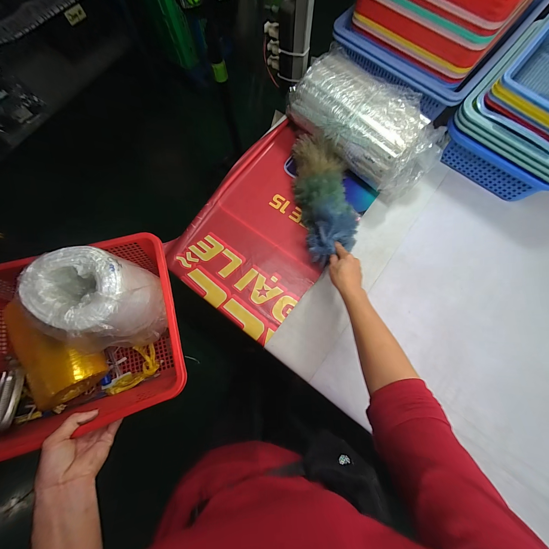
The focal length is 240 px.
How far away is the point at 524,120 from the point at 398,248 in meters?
0.351

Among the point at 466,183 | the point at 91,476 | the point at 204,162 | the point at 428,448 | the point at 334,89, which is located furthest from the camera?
the point at 204,162

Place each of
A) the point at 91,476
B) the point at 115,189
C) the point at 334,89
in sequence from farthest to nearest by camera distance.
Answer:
the point at 115,189
the point at 334,89
the point at 91,476

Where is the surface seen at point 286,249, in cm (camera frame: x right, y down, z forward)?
(3.1, -6.4, 60.4)

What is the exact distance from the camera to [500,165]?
56.3cm

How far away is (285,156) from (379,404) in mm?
628

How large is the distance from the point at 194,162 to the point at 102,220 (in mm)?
848

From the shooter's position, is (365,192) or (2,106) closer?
(365,192)

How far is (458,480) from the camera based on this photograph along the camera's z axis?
8.15 inches

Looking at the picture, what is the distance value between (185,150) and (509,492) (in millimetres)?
2386

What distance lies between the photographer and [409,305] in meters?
0.574

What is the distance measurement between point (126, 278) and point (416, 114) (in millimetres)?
679

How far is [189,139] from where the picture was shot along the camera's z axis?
6.234ft

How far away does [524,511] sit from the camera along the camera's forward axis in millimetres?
476

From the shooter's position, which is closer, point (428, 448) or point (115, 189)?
point (428, 448)

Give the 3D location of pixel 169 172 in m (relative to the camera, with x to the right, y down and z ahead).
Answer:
(-0.872, -0.841, 1.955)

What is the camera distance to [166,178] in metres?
1.962

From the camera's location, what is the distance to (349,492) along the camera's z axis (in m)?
0.374

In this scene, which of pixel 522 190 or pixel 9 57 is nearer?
pixel 522 190

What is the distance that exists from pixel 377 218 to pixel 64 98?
1.869 metres

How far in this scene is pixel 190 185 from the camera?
207.4 cm

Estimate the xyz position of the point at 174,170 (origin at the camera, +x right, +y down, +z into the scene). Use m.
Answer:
(-0.830, -0.868, 1.965)

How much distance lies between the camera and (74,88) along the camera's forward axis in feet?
4.524
